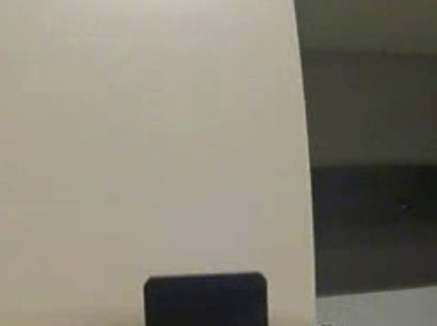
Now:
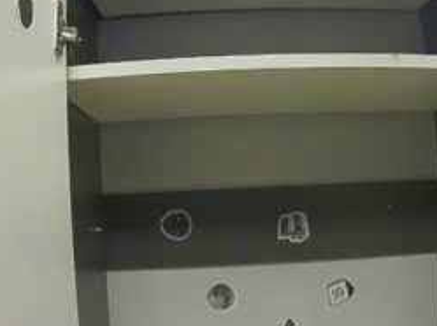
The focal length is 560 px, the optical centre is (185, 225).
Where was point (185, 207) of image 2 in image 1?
hidden
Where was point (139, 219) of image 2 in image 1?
hidden
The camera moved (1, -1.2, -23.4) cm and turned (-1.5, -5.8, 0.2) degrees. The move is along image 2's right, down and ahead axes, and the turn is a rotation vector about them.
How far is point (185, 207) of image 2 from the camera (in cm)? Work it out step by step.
In image 1: hidden, so can't triangulate
Depth ≈ 70.1 cm
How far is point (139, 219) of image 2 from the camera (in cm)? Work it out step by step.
In image 1: hidden, so can't triangulate
Depth ≈ 70.3 cm
